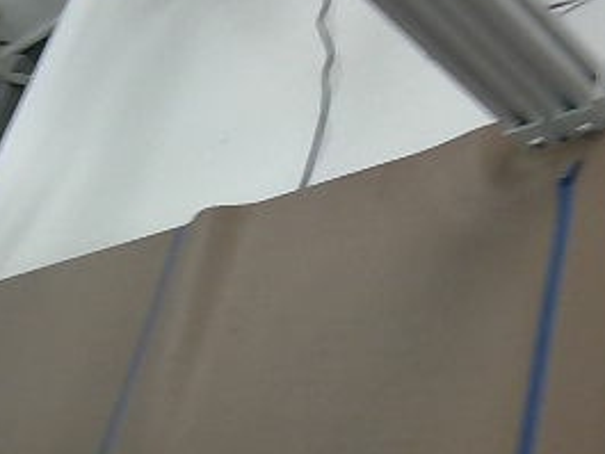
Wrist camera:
Depth estimate for the surface at (229, 160), please. Answer: About 1136 millimetres.
From the surface at (208, 181), how far is the surface at (284, 176)? Answer: 134 millimetres or so.
How far is the surface at (496, 124) from me, looking through this camera? Answer: Its depth is about 674 millimetres.
The surface at (332, 425) closer than the surface at (208, 181)? Answer: yes
I'm wondering how far the surface at (496, 124) is from the surface at (409, 131). Answer: I get 262 millimetres.
Find the real distance, not the image one, between the surface at (332, 425) and the surface at (229, 160). Answer: About 532 millimetres apart.
